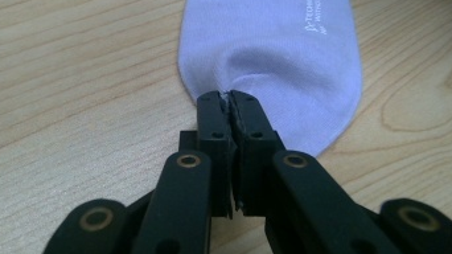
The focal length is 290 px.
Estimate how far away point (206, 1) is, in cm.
13.9
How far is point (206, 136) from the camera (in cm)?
7.6
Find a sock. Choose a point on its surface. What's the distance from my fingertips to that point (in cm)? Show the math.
Where the fingertips would meet: at (220, 118), depth: about 11.4 cm
Sock: at (268, 40), depth: about 11.1 cm
Forward = object depth - fingertip depth = 11.1 - 11.4 = -0.3 cm
Right of the fingertips: about 1.9 cm
Down from the fingertips: about -3.0 cm
Total distance = sqrt(forward^2 + right^2 + down^2) = sqrt((-0.3)^2 + 1.9^2 + (-3.0)^2) = 3.6 cm
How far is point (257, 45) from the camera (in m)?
0.108
